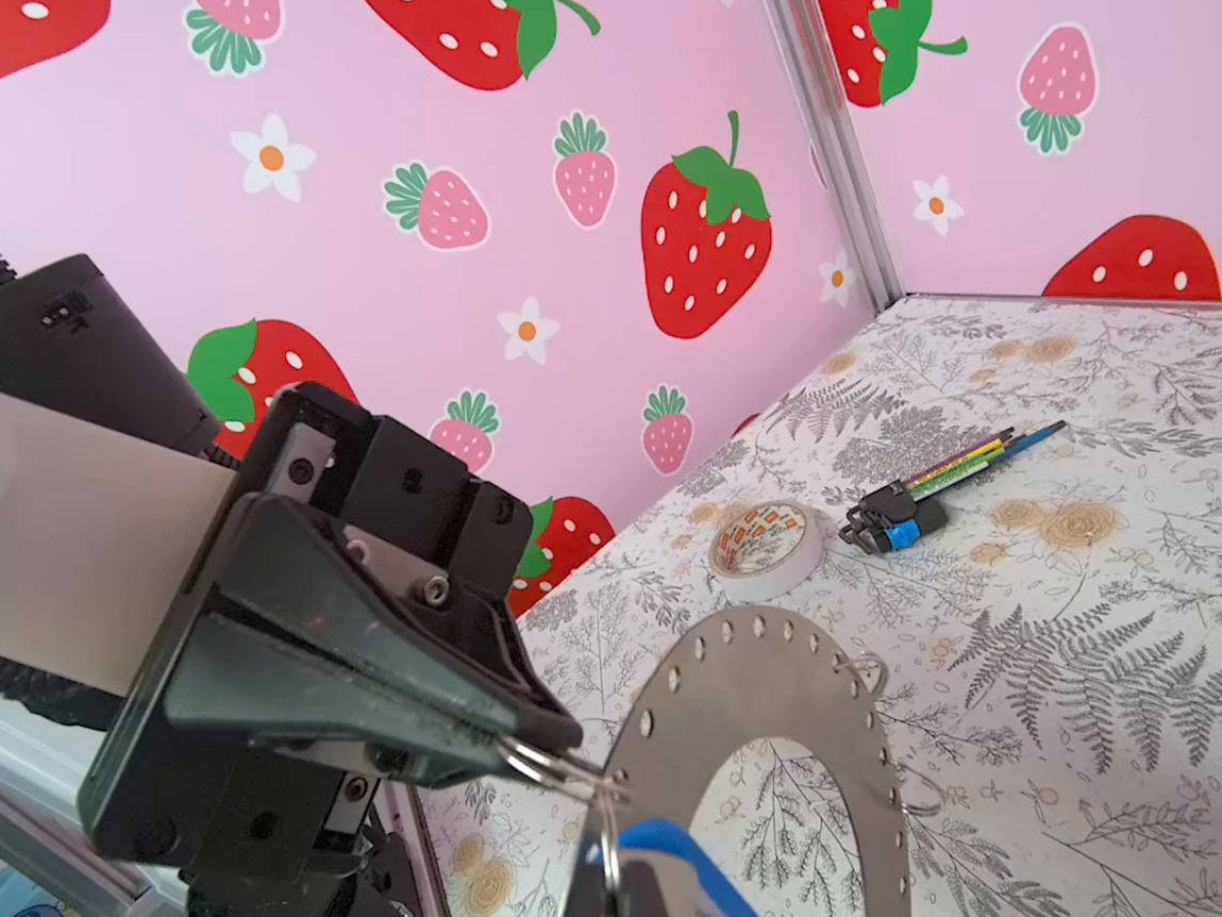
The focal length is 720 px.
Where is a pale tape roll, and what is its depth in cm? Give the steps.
Pixel: (769, 545)
Endpoints: (715, 577), (819, 524)
Apparent size = √((819 - 715)² + (577 - 524)²) = 117 px
Physical size ≈ 9.2 cm
Depth = focal length × physical size / apparent size = 720 × 9.2 / 117 = 56.6 cm
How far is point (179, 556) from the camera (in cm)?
16.4
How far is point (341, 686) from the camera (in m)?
0.12
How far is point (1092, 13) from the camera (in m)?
0.55
